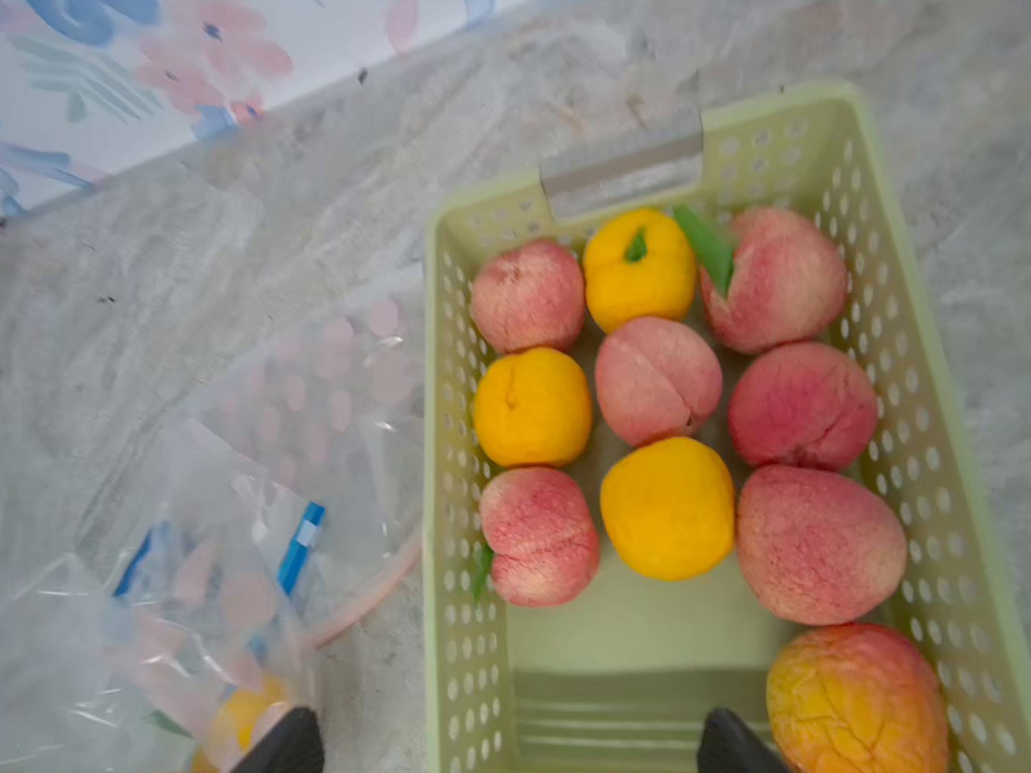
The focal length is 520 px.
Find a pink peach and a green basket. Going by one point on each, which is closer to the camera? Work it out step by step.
Pink peach: at (657, 373), depth ~ 25.5 cm
Green basket: at (574, 694), depth ~ 28.8 cm
Comparison: 25.5 < 28.8
Closer to the camera: pink peach
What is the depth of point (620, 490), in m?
0.25
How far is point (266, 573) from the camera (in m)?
0.36
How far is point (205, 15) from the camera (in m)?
0.44
